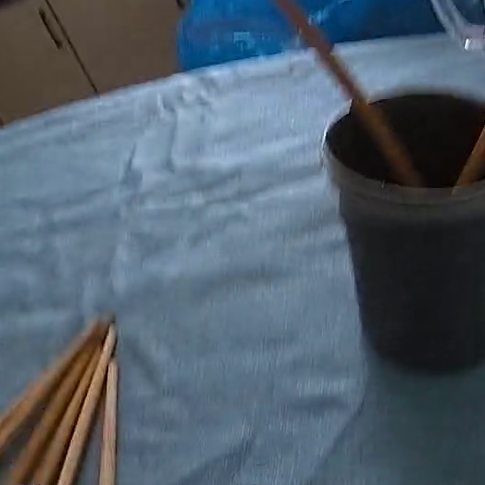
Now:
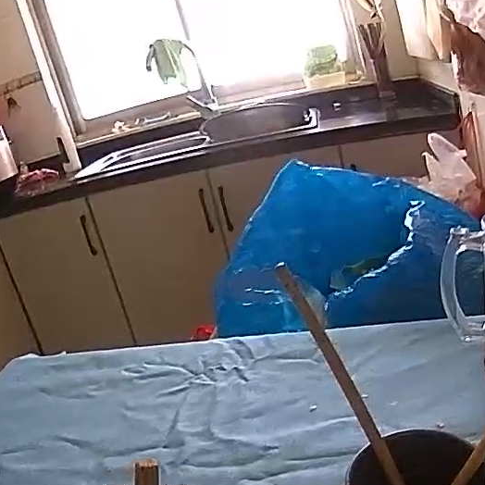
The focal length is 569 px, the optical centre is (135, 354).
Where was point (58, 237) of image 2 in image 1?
[19, 37]
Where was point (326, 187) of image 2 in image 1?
out of view
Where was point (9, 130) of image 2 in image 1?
out of view
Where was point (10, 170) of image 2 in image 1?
out of view
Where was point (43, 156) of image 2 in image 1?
out of view
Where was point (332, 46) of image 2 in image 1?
out of view
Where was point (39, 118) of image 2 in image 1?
out of view
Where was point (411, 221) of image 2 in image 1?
out of view
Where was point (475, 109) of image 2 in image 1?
out of view
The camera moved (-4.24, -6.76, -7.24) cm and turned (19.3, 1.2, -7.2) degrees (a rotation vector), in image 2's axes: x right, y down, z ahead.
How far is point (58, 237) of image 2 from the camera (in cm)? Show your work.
Same point in image 1: (19, 37)
Lens distortion: too large to triangulate
Depth ≈ 172.7 cm
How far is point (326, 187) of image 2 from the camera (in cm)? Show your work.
Same point in image 1: out of view, so can't triangulate
Depth ≈ 79.5 cm
